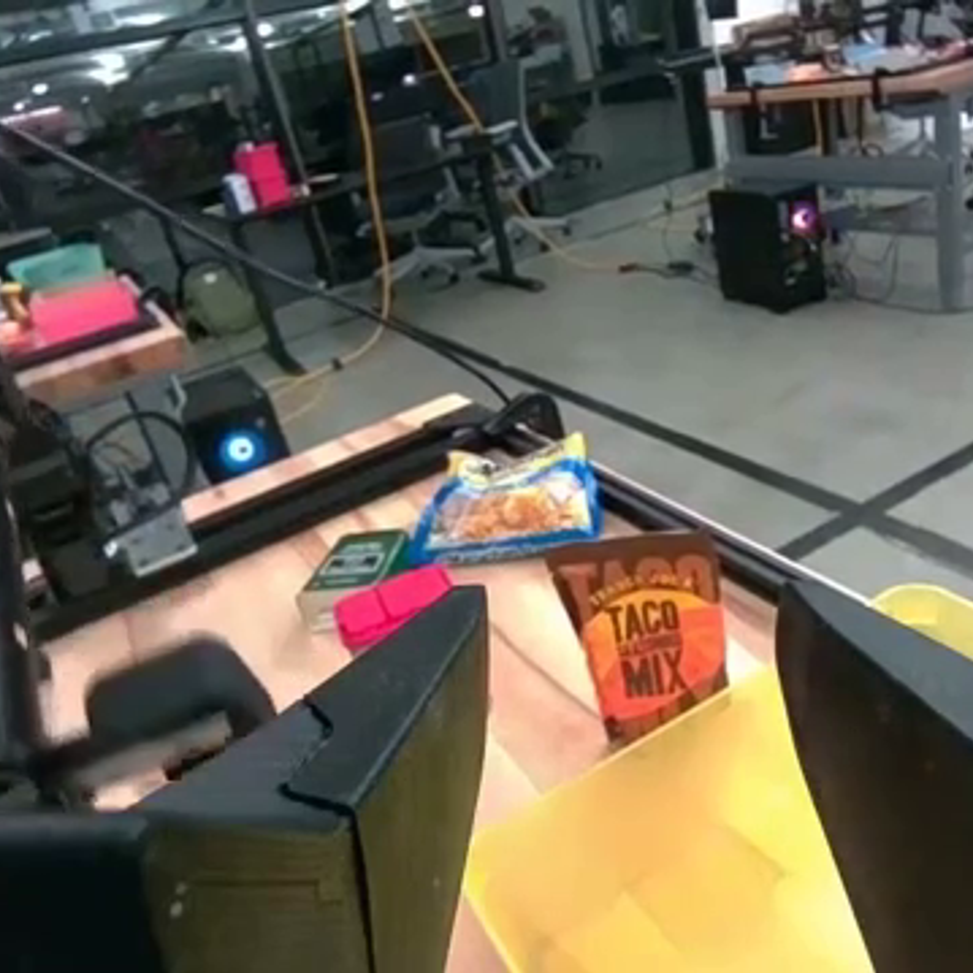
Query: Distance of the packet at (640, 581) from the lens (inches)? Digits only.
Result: 16.2
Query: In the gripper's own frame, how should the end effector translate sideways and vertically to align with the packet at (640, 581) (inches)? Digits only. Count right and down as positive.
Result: 0.9, 5.2
